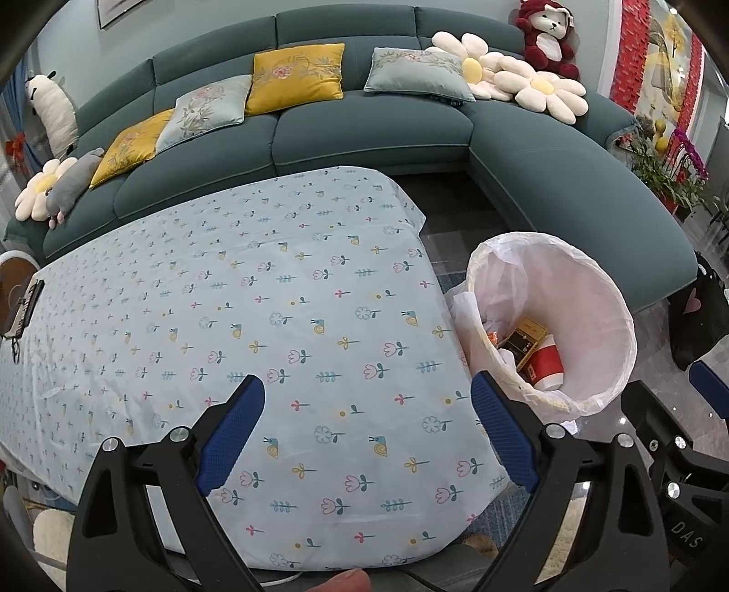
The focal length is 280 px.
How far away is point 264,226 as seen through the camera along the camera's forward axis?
15.70 inches

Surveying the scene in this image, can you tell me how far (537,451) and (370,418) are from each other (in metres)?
0.190

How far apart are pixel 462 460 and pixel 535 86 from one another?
1.540 m

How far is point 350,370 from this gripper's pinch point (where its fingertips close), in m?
0.138

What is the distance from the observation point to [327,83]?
84.9 centimetres

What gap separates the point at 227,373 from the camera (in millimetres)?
262

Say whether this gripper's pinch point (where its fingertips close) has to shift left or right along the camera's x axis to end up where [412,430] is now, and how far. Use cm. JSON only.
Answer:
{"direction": "right", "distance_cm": 4.1}

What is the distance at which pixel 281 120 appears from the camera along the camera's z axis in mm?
847

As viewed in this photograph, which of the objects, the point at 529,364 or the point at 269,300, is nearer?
the point at 269,300

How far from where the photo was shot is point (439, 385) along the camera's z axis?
0.247 m

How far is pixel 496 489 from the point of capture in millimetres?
189

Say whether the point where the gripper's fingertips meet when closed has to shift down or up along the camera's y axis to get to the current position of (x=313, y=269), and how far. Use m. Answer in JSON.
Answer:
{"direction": "up", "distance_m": 0.068}

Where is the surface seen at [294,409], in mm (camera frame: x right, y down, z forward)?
(-66, 105, 240)

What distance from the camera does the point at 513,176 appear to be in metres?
0.648

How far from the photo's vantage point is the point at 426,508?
0.596 feet

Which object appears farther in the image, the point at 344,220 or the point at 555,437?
the point at 344,220

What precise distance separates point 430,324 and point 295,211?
10.73 inches

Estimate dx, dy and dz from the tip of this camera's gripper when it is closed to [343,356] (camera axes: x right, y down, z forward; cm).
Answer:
(-2.1, 2.4, 14.1)

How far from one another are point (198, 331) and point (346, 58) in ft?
4.257

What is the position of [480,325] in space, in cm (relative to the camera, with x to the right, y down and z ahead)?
(10.9, 2.8, 25.1)

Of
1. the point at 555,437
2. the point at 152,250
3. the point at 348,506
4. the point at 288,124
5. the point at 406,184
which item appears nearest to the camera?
the point at 555,437

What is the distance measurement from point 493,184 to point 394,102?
0.461m

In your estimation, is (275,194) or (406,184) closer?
(275,194)

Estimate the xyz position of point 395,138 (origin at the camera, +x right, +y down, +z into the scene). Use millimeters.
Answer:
(98, -512, 809)

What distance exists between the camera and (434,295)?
307 millimetres

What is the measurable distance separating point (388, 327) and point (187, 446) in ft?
0.783

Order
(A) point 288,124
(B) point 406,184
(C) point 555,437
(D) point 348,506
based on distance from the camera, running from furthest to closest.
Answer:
(B) point 406,184
(A) point 288,124
(D) point 348,506
(C) point 555,437
